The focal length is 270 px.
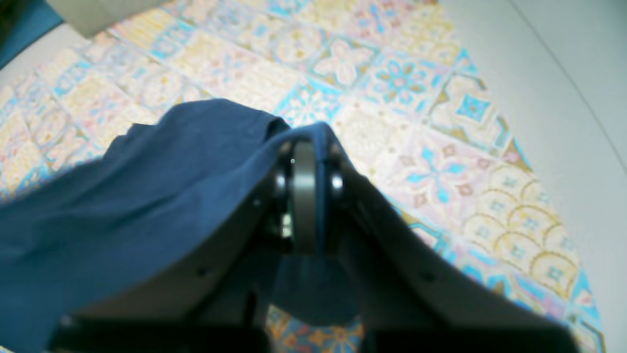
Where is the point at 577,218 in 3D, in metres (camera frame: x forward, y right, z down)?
(0.227, 0.227, 0.036)

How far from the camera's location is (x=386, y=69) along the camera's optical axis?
0.350 meters

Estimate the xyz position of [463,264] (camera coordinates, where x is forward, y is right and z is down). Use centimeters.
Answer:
(23.5, 13.2, 7.7)

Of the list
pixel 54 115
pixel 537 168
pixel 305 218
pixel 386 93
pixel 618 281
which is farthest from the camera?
pixel 54 115

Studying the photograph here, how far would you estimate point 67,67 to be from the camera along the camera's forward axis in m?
0.578

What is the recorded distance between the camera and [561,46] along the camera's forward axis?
300mm

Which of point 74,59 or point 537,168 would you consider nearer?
point 537,168

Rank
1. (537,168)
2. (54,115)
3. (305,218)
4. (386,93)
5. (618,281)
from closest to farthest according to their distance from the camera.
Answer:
1. (305,218)
2. (618,281)
3. (537,168)
4. (386,93)
5. (54,115)

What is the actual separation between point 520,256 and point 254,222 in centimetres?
25.2

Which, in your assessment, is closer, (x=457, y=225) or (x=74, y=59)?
(x=457, y=225)

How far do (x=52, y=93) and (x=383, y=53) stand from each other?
26.12 inches

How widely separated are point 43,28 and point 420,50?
95.8cm

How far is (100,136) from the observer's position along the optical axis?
45.0cm

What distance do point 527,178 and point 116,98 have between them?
0.622 meters

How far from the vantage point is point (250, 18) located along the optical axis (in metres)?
0.476

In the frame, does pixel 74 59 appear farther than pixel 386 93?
Yes

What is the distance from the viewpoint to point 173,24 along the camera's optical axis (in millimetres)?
536

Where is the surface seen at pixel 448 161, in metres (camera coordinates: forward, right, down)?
(0.278, 0.140, -0.016)

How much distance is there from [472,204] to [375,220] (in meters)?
0.224

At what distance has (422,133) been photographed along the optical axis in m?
0.299

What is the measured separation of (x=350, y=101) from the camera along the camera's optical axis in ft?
1.126

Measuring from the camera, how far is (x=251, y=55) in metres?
0.435

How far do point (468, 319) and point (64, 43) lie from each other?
0.922m
